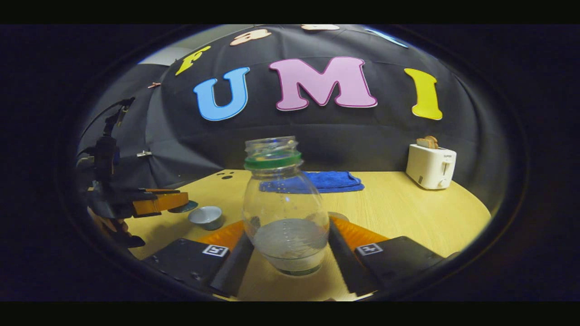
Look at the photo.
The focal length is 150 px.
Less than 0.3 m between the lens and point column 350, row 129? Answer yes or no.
no
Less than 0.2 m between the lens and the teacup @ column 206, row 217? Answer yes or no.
no
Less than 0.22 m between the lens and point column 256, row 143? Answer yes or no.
yes
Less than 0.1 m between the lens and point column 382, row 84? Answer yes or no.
no
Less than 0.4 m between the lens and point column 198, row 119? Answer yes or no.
no
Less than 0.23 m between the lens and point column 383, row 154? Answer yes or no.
no
